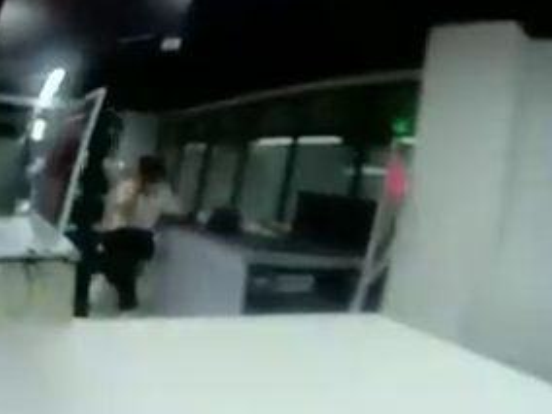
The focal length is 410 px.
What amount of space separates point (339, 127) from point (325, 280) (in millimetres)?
1773

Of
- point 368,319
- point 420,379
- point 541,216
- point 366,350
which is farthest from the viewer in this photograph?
point 541,216

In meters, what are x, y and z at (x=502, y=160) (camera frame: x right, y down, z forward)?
(1.482, -0.369, 2.433)

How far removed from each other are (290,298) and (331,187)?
1.578 meters

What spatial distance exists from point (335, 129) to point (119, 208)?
6.895 ft

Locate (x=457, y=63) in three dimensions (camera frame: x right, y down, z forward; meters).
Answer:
(1.339, -1.134, 2.764)

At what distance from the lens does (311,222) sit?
3.498 metres

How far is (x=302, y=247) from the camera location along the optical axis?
2.753 metres

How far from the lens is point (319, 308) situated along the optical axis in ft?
8.555

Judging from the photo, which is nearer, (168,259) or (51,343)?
(51,343)

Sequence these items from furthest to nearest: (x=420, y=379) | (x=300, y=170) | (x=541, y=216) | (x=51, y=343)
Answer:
1. (x=300, y=170)
2. (x=541, y=216)
3. (x=420, y=379)
4. (x=51, y=343)

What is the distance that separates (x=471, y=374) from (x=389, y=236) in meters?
2.260

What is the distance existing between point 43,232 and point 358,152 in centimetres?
329.8

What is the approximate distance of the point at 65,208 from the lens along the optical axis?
0.556 meters

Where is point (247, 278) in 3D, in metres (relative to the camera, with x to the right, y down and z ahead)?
(-0.157, 0.401, 2.279)

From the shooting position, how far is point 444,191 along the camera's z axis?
8.897ft

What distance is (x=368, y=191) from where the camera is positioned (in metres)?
3.453

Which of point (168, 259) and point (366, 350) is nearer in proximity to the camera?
point (366, 350)

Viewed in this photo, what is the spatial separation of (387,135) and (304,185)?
0.987 m

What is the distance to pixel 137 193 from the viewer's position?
3.050 meters

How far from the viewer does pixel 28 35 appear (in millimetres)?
666

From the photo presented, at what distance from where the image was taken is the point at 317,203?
356.6 centimetres
